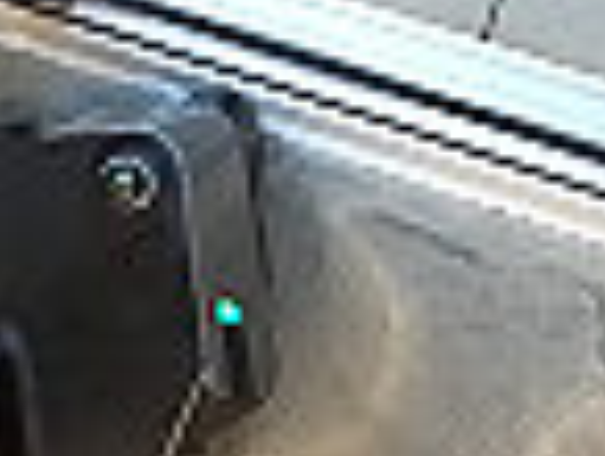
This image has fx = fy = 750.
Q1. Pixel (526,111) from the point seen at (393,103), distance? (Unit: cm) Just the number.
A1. 16.4

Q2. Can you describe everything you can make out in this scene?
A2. The photo is very blurry and shows a dark, strap-like or bracket-like part with a bright green-cyan spot near its lower end, beside a dark area with a small round ring on the left. A mottled grey-brown surface fills the right side. Pale bands and dark lines run diagonally across the top.

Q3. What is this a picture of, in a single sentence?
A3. It is a blurry close-up of a dark object with a glowing-looking green spot, next to a brownish-grey surface and beneath diagonal light and dark stripes.

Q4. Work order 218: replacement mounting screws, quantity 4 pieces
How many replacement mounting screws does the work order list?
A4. 4 pieces

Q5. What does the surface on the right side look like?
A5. Mottled grey-brown and blurry

